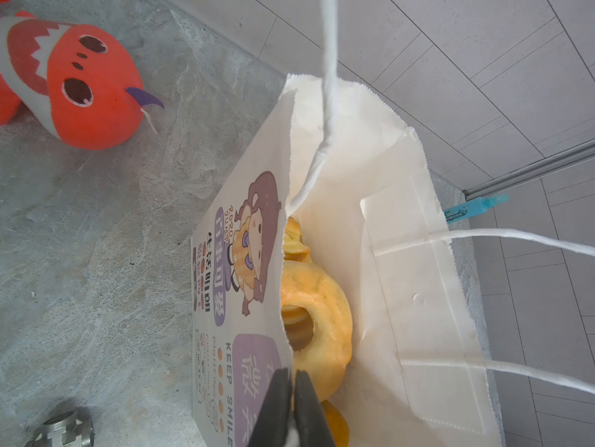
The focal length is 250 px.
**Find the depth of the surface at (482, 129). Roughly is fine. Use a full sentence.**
Looking through the camera, the surface at (482, 129) is about 27 inches away.

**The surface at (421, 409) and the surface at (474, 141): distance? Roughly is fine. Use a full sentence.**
The estimated distance from the surface at (474, 141) to the surface at (421, 409) is 29 inches.

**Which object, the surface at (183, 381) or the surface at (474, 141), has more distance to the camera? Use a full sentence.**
Of the surface at (183, 381) and the surface at (474, 141), the more distant from the viewpoint is the surface at (474, 141).

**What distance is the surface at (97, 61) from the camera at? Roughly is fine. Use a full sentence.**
Along the camera's viewing axis, the surface at (97, 61) is 10 inches out.

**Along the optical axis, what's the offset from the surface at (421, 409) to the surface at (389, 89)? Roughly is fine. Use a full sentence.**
Compared with the surface at (421, 409), the surface at (389, 89) is farther from the lens by 17 inches.

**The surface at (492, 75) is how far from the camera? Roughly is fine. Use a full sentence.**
The surface at (492, 75) has a depth from the camera of 22 inches.

